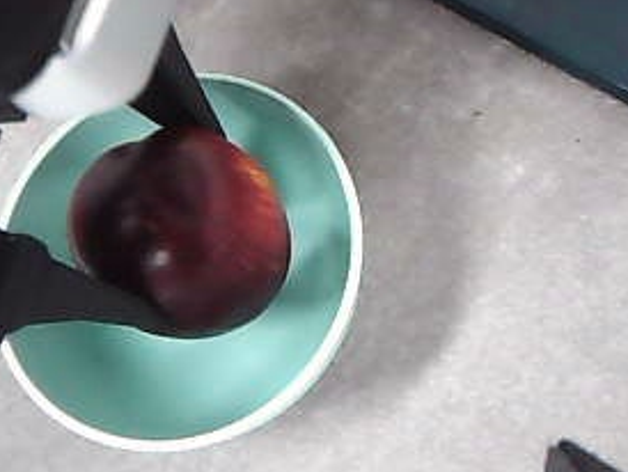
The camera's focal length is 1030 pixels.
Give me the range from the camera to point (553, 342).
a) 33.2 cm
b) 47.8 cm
a

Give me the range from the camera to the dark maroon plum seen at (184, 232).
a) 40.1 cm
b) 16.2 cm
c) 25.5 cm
c

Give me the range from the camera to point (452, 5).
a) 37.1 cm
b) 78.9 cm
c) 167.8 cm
a

